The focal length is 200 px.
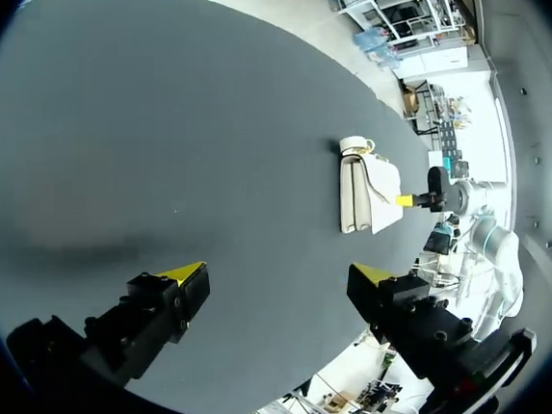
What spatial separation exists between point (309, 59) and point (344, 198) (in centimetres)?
26.1

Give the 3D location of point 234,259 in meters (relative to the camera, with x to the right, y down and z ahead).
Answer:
(-0.046, 0.059, 0.220)

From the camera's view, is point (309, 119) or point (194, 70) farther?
point (309, 119)

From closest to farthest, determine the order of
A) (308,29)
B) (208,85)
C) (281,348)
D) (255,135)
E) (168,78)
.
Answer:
(168,78), (208,85), (255,135), (281,348), (308,29)

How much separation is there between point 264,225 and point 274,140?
10.8 centimetres

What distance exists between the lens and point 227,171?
0.691ft

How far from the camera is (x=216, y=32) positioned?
0.179 metres

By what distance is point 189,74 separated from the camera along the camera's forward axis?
0.170 meters

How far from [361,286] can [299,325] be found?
9.90 inches

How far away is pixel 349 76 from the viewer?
1.253ft

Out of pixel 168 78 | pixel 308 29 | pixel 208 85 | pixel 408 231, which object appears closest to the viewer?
pixel 168 78

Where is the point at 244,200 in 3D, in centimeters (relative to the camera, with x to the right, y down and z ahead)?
(-3.5, -0.7, 22.6)

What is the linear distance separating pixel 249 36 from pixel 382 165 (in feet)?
1.088

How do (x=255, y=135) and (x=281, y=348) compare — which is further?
(x=281, y=348)

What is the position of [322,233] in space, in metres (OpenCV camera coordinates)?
(0.074, 0.043, 0.319)

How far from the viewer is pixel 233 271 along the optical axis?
22.0 centimetres

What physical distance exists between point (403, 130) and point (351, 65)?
6.760 feet

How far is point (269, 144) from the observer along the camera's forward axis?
24.4 centimetres

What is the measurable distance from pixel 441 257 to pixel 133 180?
5.445 metres

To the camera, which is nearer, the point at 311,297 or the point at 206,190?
the point at 206,190

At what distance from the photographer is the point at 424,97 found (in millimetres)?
3592

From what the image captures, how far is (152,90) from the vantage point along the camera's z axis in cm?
14.8

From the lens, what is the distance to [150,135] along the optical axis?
155mm
